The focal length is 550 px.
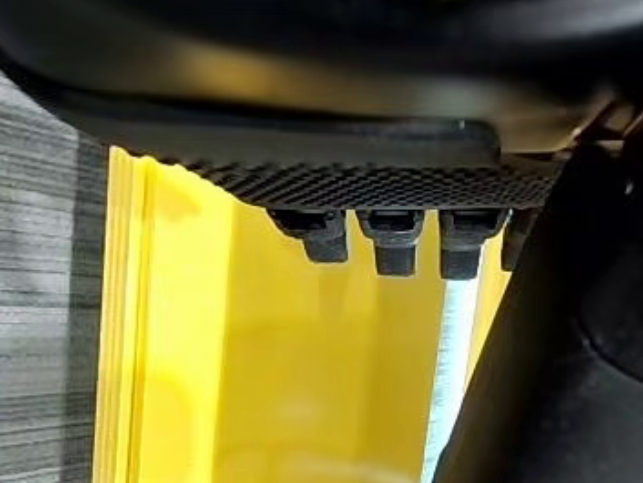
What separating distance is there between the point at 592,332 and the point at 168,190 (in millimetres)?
505

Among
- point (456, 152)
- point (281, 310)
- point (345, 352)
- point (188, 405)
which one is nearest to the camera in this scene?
point (456, 152)

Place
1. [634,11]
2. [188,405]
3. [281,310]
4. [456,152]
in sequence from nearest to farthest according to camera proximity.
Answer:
1. [634,11]
2. [456,152]
3. [188,405]
4. [281,310]

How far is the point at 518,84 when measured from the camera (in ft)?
0.193

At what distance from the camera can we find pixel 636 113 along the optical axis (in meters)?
0.060

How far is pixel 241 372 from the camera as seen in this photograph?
0.597 m

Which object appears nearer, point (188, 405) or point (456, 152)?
point (456, 152)

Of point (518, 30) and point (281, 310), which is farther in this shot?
point (281, 310)

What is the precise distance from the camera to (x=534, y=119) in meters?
0.063

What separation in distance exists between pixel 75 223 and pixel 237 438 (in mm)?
289

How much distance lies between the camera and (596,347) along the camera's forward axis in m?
0.063

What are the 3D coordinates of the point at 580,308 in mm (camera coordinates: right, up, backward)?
(32, -8, -64)

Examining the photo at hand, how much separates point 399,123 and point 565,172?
0.024 meters

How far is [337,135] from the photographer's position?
71 mm

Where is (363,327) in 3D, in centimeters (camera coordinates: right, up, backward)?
(5.3, -11.0, -70.9)

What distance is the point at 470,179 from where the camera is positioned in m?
0.086

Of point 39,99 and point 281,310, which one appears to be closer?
point 39,99

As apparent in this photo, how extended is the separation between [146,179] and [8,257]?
0.646 feet

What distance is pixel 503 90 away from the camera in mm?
60

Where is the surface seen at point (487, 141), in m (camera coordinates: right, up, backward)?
(0.020, 0.012, -0.067)

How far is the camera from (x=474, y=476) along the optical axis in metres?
0.080

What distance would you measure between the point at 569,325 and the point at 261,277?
1.796 feet
